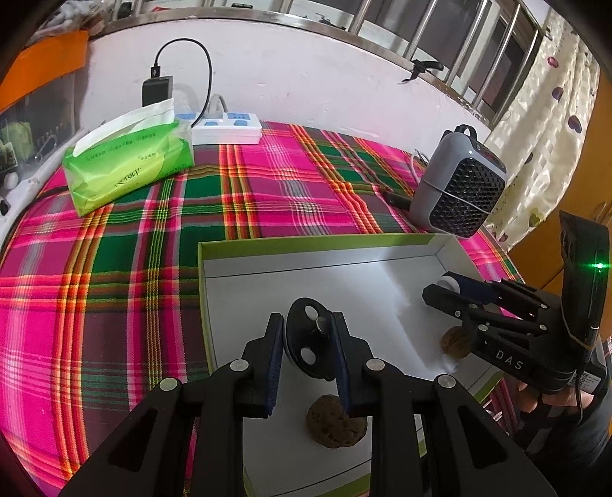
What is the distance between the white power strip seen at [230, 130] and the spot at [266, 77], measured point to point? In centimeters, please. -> 17.7 centimeters
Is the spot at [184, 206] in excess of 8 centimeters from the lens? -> Yes
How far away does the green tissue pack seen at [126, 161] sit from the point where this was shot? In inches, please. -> 6.4 inches
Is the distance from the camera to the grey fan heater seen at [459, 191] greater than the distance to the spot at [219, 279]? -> Yes
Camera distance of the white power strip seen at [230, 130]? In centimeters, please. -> 26.7 centimeters
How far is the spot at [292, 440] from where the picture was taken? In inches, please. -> 3.9 inches
